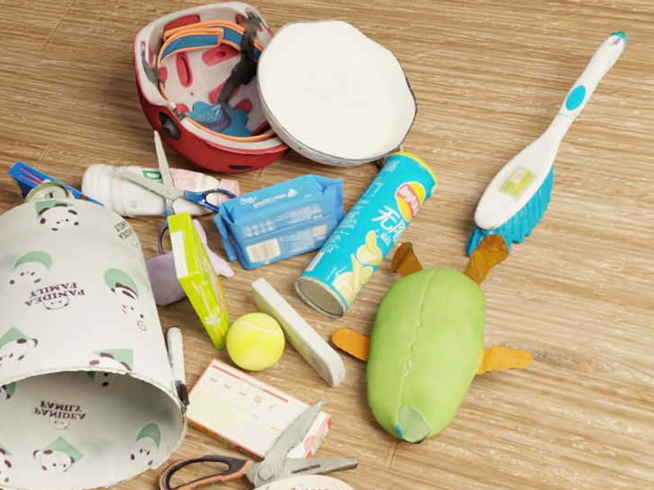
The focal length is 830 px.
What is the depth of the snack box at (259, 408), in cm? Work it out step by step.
Opposite edges: (193, 387), (318, 448)
Actual size across the view ~ 15.2 cm
Apparent size = sqrt((318 - 193)**2 + (448 - 387)**2) = 139 px
Depth = focal length * actual size / apparent size = 830 * 15.2 / 139 = 90.8 cm
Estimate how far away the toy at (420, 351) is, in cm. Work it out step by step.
Opposite edges: (347, 353), (503, 236)
Actual size across the view ~ 20.9 cm
Apparent size = sqrt((503 - 347)**2 + (353 - 236)**2) = 195 px
Depth = focal length * actual size / apparent size = 830 * 20.9 / 195 = 89.0 cm
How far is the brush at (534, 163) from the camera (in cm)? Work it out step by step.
Opposite edges: (627, 37), (468, 254)
Actual size across the view ~ 32.1 cm
Apparent size = sqrt((627 - 468)**2 + (254 - 37)**2) = 269 px
Depth = focal length * actual size / apparent size = 830 * 32.1 / 269 = 99.0 cm
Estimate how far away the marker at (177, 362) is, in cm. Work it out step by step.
Opposite edges: (174, 326), (182, 405)
Actual size across the view ~ 9.1 cm
Apparent size = sqrt((182 - 174)**2 + (405 - 326)**2) = 79 px
Depth = focal length * actual size / apparent size = 830 * 9.1 / 79 = 95.6 cm
